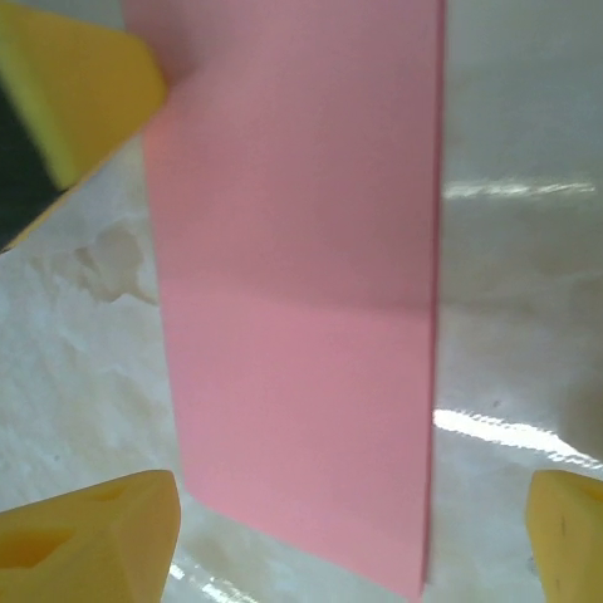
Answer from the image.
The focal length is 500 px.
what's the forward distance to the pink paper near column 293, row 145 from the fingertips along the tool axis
55 mm
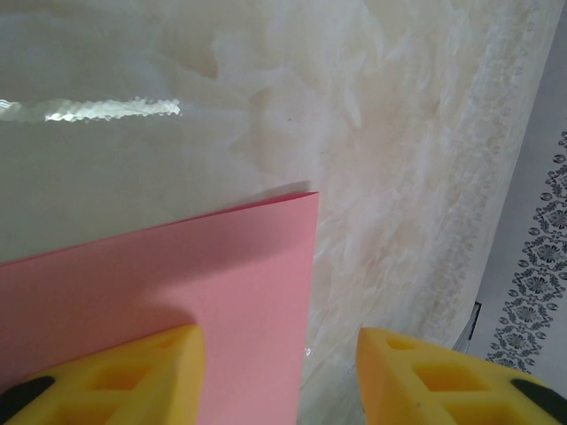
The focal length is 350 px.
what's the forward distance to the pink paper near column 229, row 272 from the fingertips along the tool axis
13 mm
